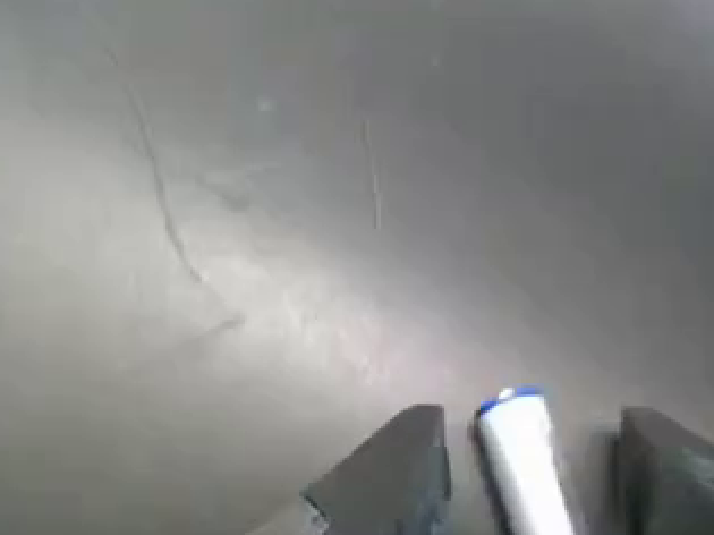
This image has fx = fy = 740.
[request] At what distance from the camera does the surface at x=570, y=164 appear?
1. 47.1 cm 2. 11.9 cm 3. 18.8 cm 4. 29.8 cm
[reply] 2
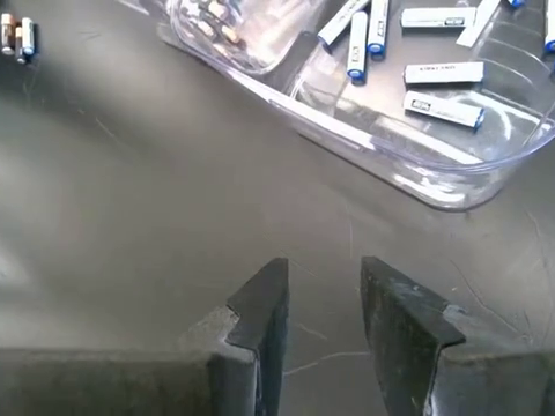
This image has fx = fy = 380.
[request] At what distance from the camera does the surface at x=298, y=35 appear?
1. 50.4 cm 2. 27.3 cm
[reply] 2
